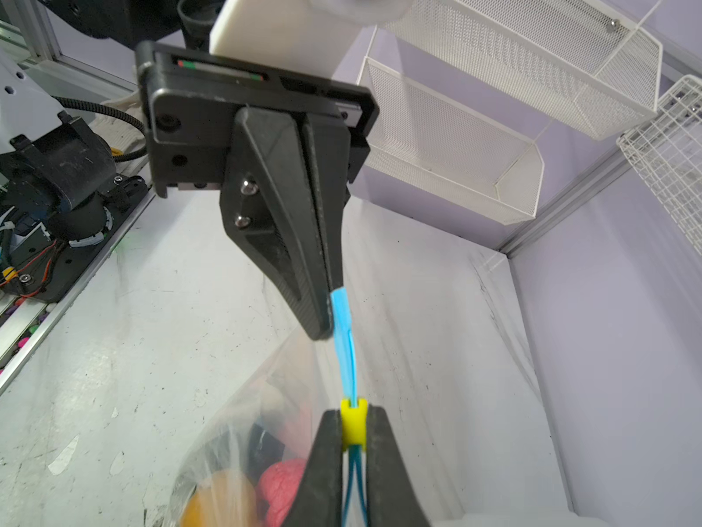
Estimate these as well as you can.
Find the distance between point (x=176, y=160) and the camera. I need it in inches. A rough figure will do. Around 5 inches.
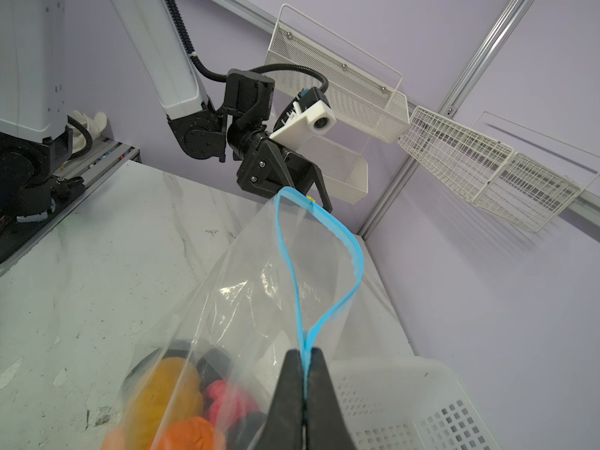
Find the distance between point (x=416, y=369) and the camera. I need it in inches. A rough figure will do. Around 15 inches.
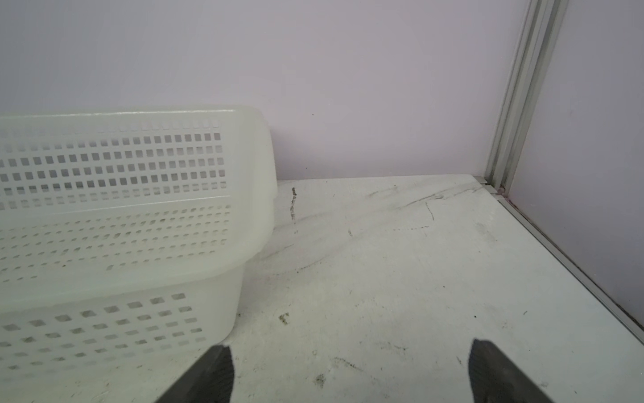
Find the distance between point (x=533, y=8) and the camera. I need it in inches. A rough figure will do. Around 14 inches.
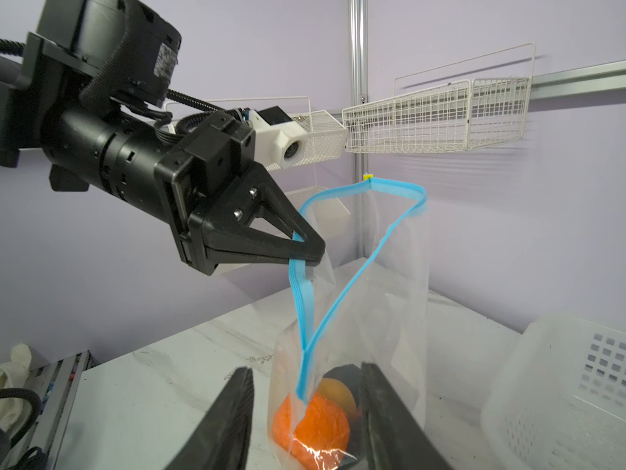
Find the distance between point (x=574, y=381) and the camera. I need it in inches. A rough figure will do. Around 15 inches.
